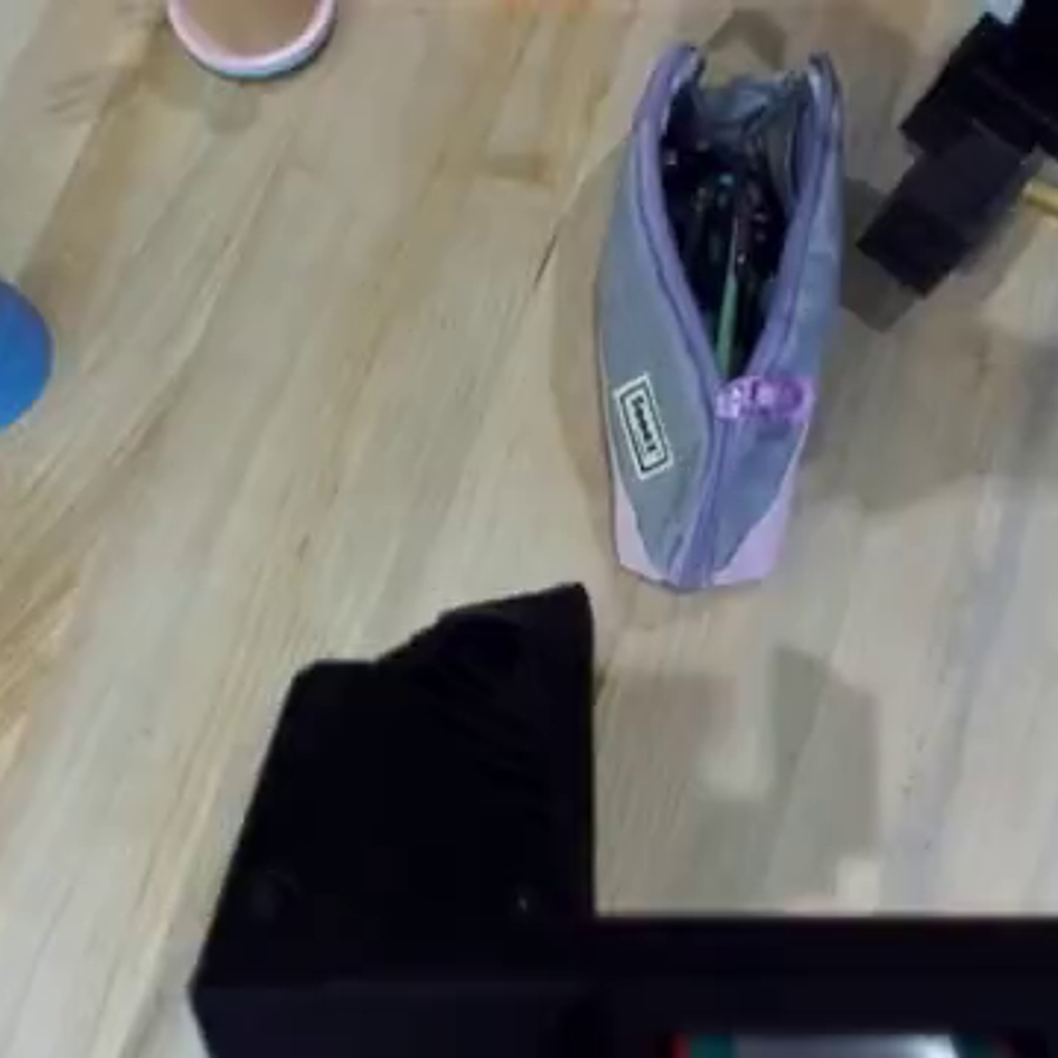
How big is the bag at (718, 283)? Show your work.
Real size ≈ 22.6 cm
Opposite edges: (693, 590), (736, 80)
Size in the image = √((736 - 693)² + (590 - 80)²) = 512 px
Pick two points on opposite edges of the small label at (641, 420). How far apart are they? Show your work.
Real size ≈ 3.9 cm
Opposite edges: (631, 384), (657, 475)
Size in the image = √((657 - 631)² + (475 - 384)²) = 95 px
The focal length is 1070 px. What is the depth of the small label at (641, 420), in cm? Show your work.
Depth = focal length × real size / size in the image = 1070 × 3.9 / 95 = 43.9 cm
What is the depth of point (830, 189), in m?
0.426
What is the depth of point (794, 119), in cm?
46.2
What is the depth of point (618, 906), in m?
0.451
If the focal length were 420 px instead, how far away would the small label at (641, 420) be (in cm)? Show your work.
Depth = focal length × real size / size in the image = 420 × 3.9 / 95 = 17.2 cm
